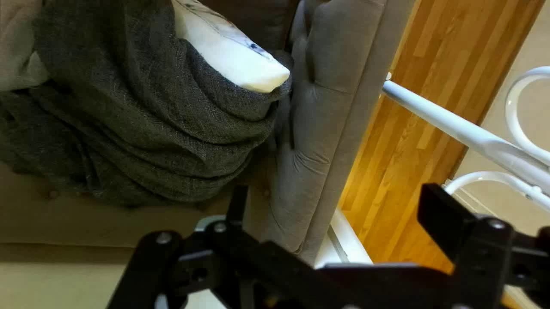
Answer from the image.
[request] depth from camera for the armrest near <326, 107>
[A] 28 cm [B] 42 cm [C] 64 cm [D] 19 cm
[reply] [C] 64 cm
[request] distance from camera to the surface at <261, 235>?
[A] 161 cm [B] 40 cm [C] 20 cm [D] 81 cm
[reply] [D] 81 cm
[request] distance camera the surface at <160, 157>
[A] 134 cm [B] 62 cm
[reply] [B] 62 cm
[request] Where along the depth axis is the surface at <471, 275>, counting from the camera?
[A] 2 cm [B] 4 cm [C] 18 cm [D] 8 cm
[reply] [D] 8 cm
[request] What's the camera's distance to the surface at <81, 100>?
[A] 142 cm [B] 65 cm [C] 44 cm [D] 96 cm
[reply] [B] 65 cm
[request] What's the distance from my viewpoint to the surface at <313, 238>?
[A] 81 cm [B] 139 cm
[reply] [A] 81 cm
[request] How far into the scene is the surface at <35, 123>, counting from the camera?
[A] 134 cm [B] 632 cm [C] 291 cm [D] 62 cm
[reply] [D] 62 cm
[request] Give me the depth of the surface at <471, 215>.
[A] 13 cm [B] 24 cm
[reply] [A] 13 cm
